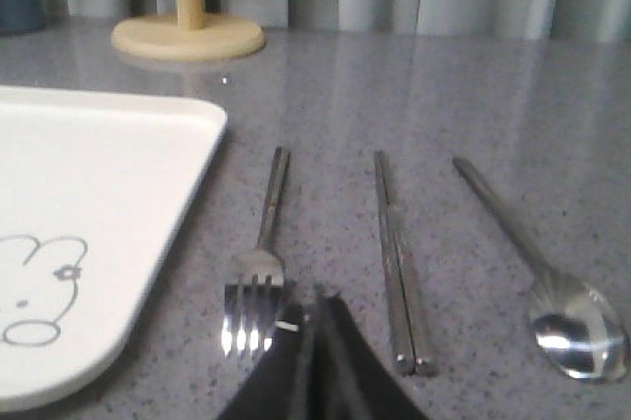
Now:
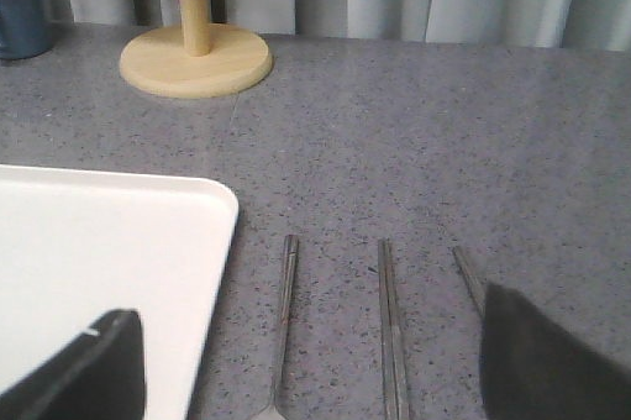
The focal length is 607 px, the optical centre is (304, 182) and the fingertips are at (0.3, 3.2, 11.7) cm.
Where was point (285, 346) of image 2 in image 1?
[275, 219]
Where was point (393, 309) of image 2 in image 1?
[391, 194]
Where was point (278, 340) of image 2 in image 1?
[267, 214]
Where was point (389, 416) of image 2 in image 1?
[390, 268]
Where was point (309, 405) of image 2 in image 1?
[301, 264]
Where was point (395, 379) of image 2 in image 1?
[395, 242]
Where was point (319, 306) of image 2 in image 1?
[311, 196]
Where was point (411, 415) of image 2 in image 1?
[414, 272]
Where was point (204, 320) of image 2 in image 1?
[186, 194]
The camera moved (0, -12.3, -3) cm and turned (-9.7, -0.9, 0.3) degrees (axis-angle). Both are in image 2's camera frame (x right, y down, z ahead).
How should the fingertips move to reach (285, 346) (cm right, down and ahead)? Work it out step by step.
Match in image 1: (275, 219)
Lens distortion: small
With the camera's turn undone = (275, 219) rotated by (9.7, 0.9, -0.3) degrees = (284, 116)
Disparity in y = 116 - 346 = -230 px
Pixels from centre = 116 - 182 = -66 px
Depth = (focal length × move down - pixels from centre × move ahead) / disparity = (607 × (-12.3) - (-66) × (-3)) / (-230) = (-7466.1 - 198) / (-230) = -7664.1 / (-230) = 33.3 cm
Right of the camera = (x - centre x) × depth / focal length = (285 - 304) × 33.3 / 607 = -1.0 cm
Down from the camera = (y - centre y) × depth / focal length = (346 - 182) × 33.3 / 607 = 9.0 cm
From the fingertips = (right, down, depth) - fingertips = (-1.0, 9.0, 33.3) - (0.3, 3.2, 11.7) = (-1.3, 5.8, 21.6) cm
Between the fingers? no
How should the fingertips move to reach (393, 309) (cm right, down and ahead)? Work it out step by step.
Match in image 1: (391, 194)
Lens distortion: small
With the camera's turn undone = (391, 194) rotated by (9.7, 0.9, -0.3) degrees = (402, 90)
Disparity in y = 90 - 309 = -219 px
Pixels from centre = 90 - 182 = -92 px
Depth = (focal length × move down - pixels from centre × move ahead) / disparity = (607 × (-12.3) - (-92) × (-3)) / (-219) = (-7466.1 - 276) / (-219) = -7742.1 / (-219) = 35.4 cm
Right of the camera = (x - centre x) × depth / focal length = (393 - 304) × 35.4 / 607 = 5.2 cm
Down from the camera = (y - centre y) × depth / focal length = (309 - 182) × 35.4 / 607 = 7.4 cm
From the fingertips = (right, down, depth) - fingertips = (5.2, 7.4, 35.4) - (0.3, 3.2, 11.7) = (4.9, 4.2, 23.7) cm
Between the fingers? no
